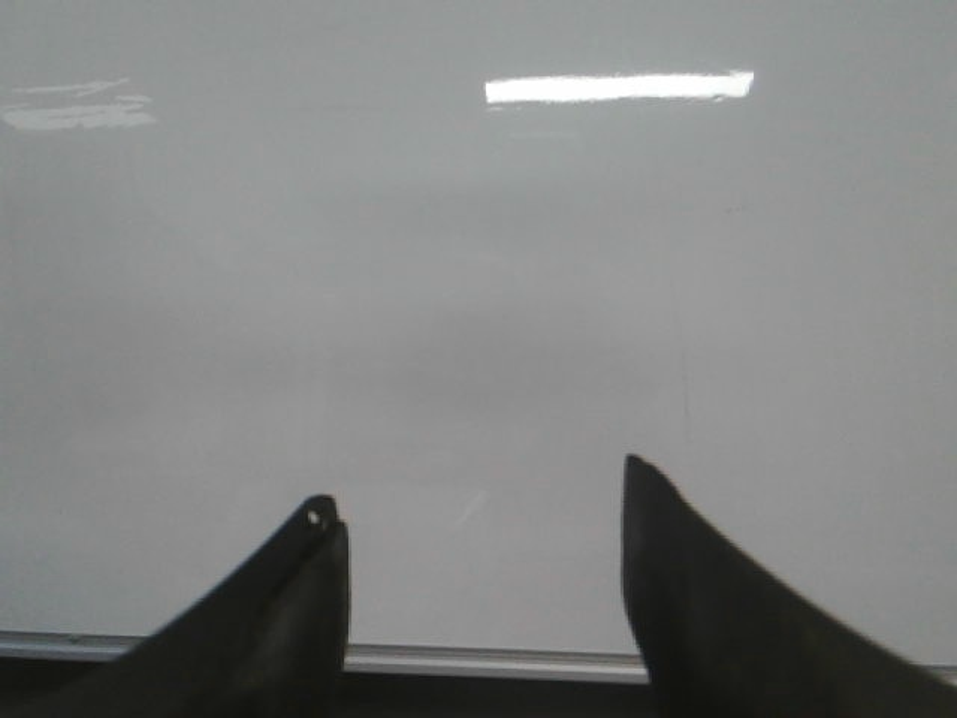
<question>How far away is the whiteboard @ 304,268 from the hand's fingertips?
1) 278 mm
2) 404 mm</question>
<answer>1</answer>
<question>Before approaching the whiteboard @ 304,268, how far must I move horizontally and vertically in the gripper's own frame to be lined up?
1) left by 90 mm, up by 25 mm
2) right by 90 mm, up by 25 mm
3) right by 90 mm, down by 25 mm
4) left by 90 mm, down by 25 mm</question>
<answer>4</answer>
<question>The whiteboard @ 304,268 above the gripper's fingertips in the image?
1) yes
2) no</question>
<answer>1</answer>
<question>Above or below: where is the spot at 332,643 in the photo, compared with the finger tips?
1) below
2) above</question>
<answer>1</answer>
